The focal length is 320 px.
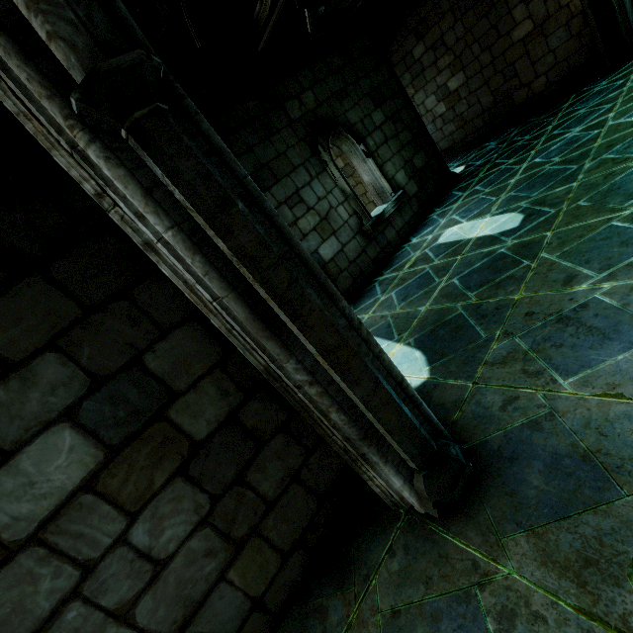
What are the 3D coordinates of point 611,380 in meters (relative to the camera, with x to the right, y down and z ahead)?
(2.01, 0.43, 2.15)

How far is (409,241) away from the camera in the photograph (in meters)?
7.21

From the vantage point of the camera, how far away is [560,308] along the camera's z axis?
115 inches

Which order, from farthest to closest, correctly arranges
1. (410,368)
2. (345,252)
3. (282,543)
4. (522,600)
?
(345,252), (410,368), (282,543), (522,600)

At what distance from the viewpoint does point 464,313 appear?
3.80 metres

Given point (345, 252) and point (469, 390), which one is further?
point (345, 252)

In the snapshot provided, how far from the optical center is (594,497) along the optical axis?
1.74m

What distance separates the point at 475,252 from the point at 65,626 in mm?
5542

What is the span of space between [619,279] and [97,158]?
387 centimetres

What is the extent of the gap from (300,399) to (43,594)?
1.67 m

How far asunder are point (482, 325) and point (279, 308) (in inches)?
102

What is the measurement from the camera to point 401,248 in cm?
723

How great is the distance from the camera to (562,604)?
151 centimetres

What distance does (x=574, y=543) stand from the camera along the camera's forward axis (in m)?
1.65

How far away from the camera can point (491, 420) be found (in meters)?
2.49

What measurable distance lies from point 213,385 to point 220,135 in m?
4.95

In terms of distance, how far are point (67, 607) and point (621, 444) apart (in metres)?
3.23

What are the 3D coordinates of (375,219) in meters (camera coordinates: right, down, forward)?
(1.28, -2.11, 6.86)

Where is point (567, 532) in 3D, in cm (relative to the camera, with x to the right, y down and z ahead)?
(135, 116, 170)

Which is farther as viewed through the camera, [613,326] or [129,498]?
[613,326]

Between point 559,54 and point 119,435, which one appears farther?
point 559,54

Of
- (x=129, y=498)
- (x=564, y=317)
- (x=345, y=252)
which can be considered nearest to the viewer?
(x=129, y=498)

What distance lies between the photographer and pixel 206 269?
1.61 m
